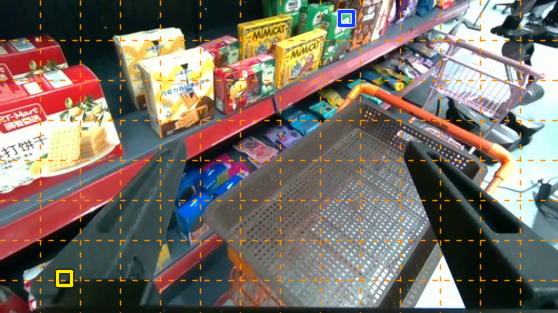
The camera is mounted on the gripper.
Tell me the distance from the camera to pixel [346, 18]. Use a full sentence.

The depth of pixel [346, 18] is 78.6 centimetres.

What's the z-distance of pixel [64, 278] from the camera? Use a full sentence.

Judging by eye, pixel [64, 278] is 6.3 centimetres from the camera.

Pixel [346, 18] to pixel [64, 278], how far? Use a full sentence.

The straight-line distance between pixel [346, 18] and pixel [64, 278] is 86.5 centimetres.

